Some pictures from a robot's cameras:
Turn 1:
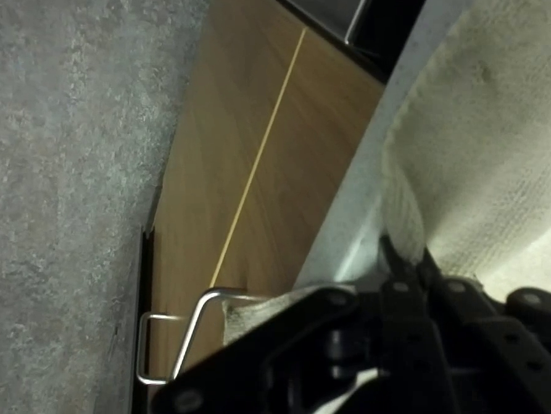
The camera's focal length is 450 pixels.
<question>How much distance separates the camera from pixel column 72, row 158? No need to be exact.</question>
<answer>108 cm</answer>
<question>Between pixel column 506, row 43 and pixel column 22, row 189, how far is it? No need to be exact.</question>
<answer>115 cm</answer>
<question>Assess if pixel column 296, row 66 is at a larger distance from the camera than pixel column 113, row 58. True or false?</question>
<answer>false</answer>
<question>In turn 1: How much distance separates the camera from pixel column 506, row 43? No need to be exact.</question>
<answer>15 cm</answer>
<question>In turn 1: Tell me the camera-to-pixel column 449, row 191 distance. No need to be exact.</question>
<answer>16 cm</answer>
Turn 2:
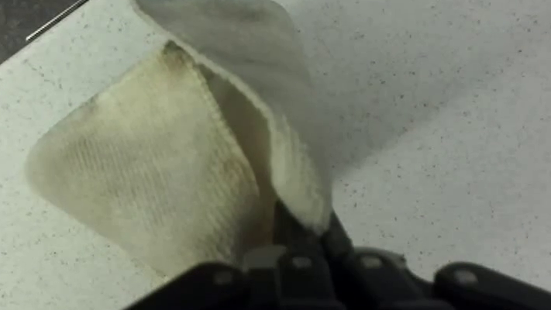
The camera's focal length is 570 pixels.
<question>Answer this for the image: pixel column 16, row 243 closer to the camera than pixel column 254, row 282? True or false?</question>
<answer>false</answer>
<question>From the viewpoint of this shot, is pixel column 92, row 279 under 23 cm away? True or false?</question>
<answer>false</answer>
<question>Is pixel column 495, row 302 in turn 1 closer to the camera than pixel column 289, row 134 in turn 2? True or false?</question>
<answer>true</answer>
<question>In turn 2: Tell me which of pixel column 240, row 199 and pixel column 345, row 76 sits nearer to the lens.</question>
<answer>pixel column 240, row 199</answer>
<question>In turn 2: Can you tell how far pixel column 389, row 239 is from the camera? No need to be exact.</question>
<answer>43 cm</answer>
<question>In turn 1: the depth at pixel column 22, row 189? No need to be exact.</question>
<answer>109 cm</answer>
